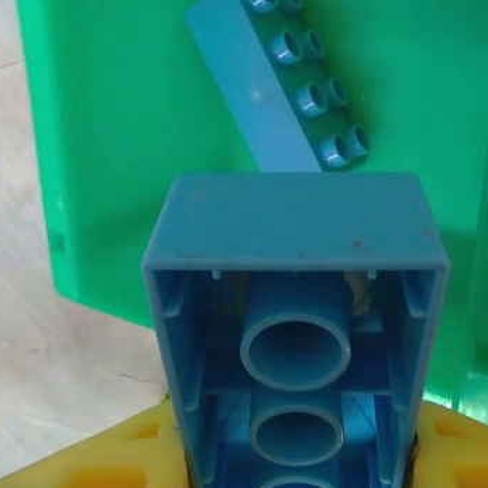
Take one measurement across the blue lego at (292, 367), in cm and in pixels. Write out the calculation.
Physical size: about 3.1 cm
Edge pixels: (165, 367), (426, 367)
Apparent size = 426 - 165 = 261 px
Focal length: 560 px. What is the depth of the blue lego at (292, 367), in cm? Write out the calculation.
Depth = focal length * physical size / apparent size = 560 * 3.1 / 261 = 6.7 cm
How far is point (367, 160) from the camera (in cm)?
18.2
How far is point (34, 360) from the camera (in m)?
0.32
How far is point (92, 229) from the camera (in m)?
0.15
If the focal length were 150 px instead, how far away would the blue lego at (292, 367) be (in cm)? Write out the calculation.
Depth = focal length * physical size / apparent size = 150 * 3.1 / 261 = 1.8 cm
